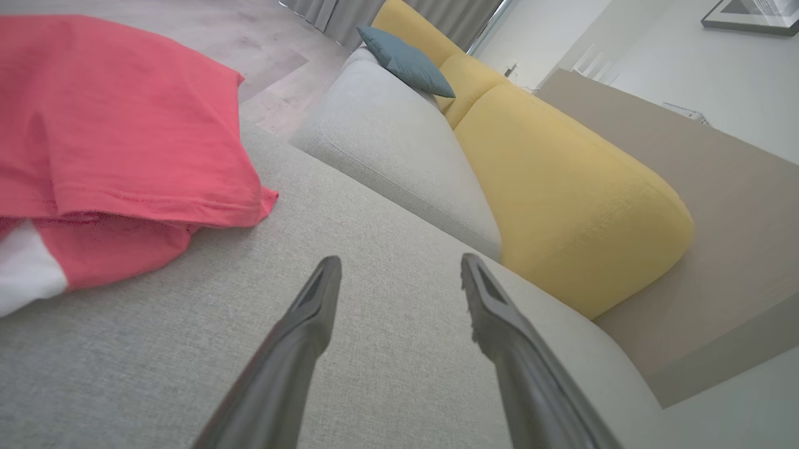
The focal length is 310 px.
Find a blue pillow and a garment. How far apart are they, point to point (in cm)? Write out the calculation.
Blue pillow: pixel (405, 59), depth ≈ 155.2 cm
Garment: pixel (124, 124), depth ≈ 18.8 cm
Difference in the image plane ≈ 87.3 cm
Depth difference = 155.2 - 18.8 = 136.4 cm
Distance = sqrt(difference in the image plane^2 + depth difference^2) = sqrt(87.3^2 + 136.4^2) = 161.9 cm
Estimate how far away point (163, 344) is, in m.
0.17
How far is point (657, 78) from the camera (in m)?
1.37
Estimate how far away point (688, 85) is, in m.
1.22
